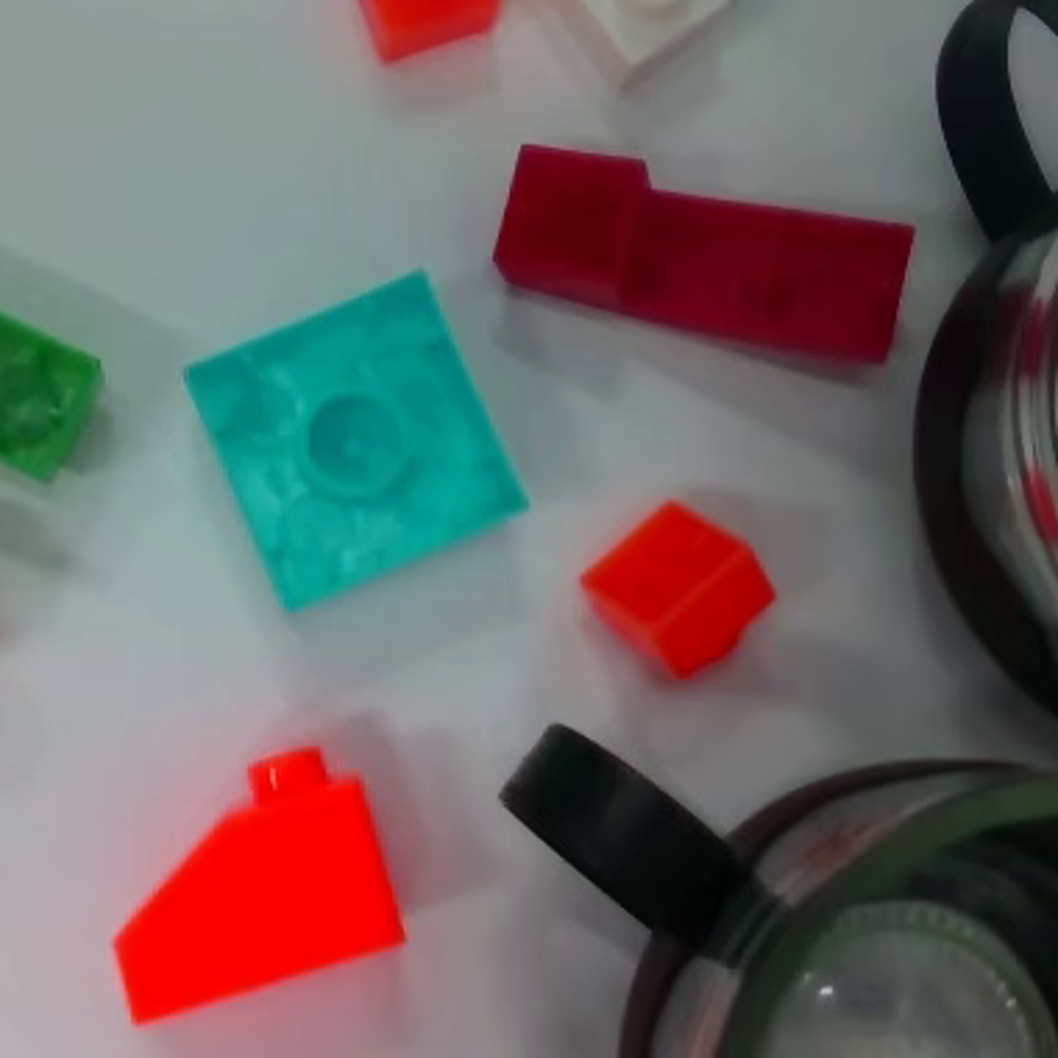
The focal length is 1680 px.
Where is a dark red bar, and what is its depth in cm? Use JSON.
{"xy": [700, 249], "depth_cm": 20.4}
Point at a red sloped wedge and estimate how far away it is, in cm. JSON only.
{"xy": [263, 895], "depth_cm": 18.5}
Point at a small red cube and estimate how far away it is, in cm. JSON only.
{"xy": [680, 583], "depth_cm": 19.4}
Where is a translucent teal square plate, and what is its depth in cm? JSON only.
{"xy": [352, 438], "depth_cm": 19.7}
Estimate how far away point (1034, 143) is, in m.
0.218
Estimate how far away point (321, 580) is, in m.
0.194
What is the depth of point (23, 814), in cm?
19.6
